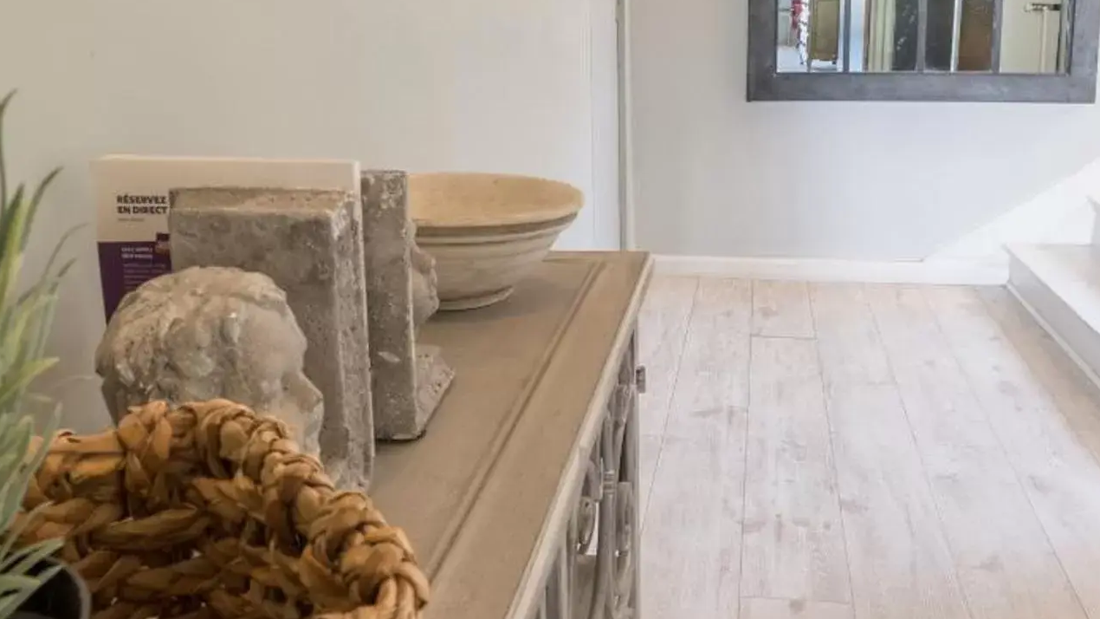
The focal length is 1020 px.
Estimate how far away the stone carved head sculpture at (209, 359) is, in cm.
48.6
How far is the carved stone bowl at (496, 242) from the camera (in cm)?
90.5
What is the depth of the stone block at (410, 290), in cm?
64.5
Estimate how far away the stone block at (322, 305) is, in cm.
55.2
